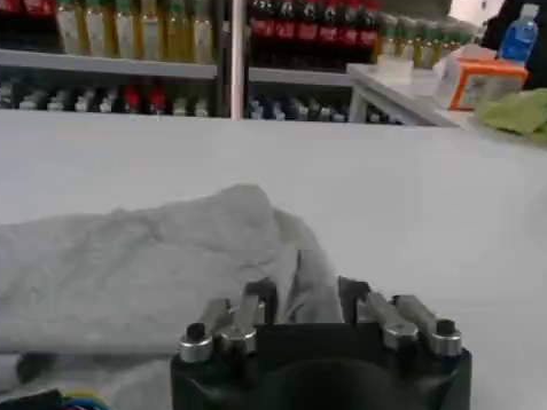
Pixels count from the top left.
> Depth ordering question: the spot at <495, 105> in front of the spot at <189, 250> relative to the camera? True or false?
false
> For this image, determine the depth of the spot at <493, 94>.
72.7cm
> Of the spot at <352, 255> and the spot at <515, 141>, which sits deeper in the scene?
the spot at <515, 141>
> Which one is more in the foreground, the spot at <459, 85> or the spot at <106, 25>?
the spot at <459, 85>
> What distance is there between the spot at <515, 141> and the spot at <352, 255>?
47.4cm
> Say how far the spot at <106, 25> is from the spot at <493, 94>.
103.3cm
